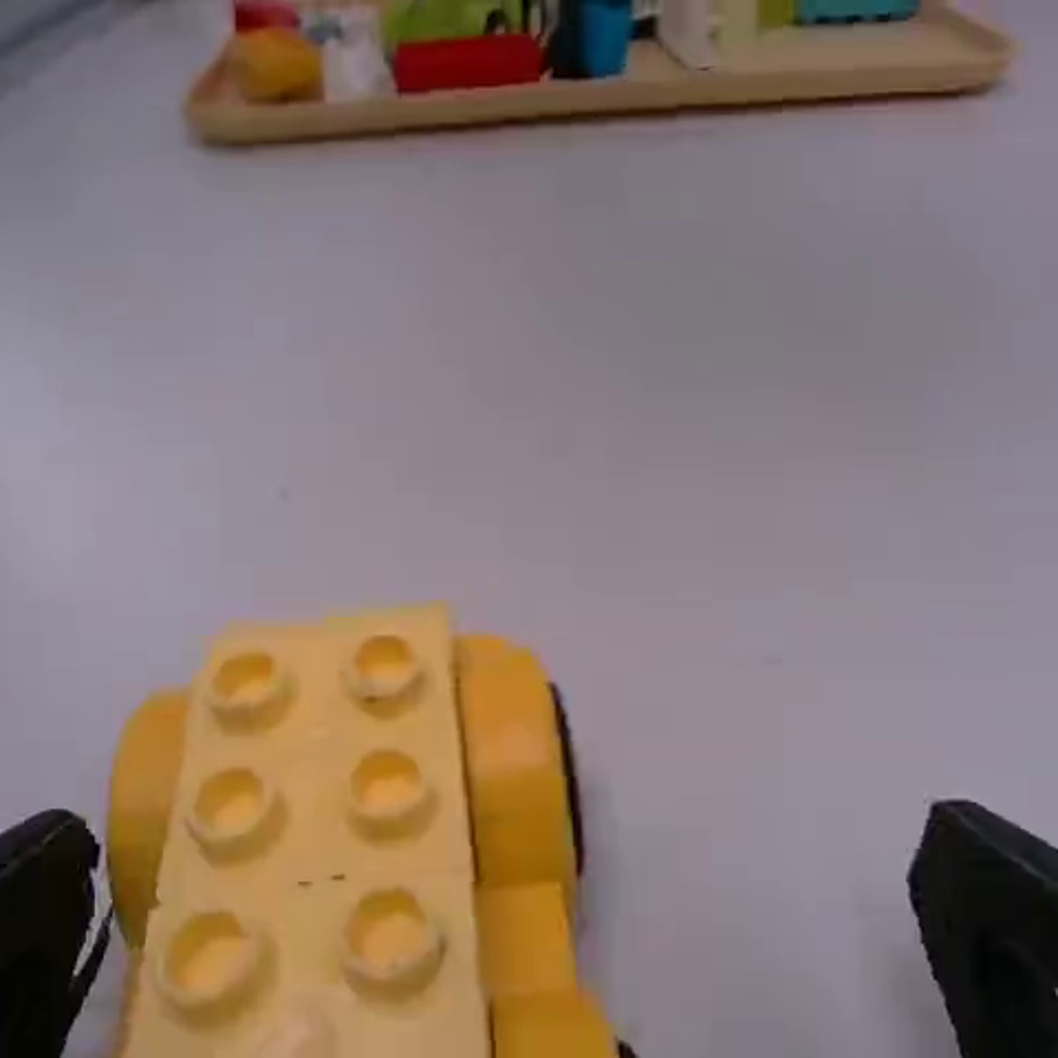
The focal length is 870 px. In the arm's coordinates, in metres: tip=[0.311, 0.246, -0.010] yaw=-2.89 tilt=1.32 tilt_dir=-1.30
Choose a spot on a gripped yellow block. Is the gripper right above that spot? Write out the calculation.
Gripped yellow block: pixel (523, 920)
Where the gripper would land: (513, 898)
Gap right in the picture ~ 0.001 m
Gap up in the picture ~ -0.002 m
Picture right, in the arm's axes = (cos(yaw), sin(yaw)) = (cos(-2.89), sin(-2.89)) = (-0.969, -0.249)
Picture up, in the arm's axes = (-sin(yaw), cos(yaw)) = (0.249, -0.969)
Move = gap right * picture right + gap up * picture up = 0.001 * (-0.969, -0.249) + (-0.002) * (0.249, -0.969) = (-0.001, 0.002) m
Target = tip + move = (0.311, 0.246) + (-0.001, 0.002) = (0.310, 0.248) m
Distance to move = sqrt((-0.001)**2 + 0.002**2) = 0.002 m
Lined up (within 0.02 m)? 0.002 < 0.02, so yes
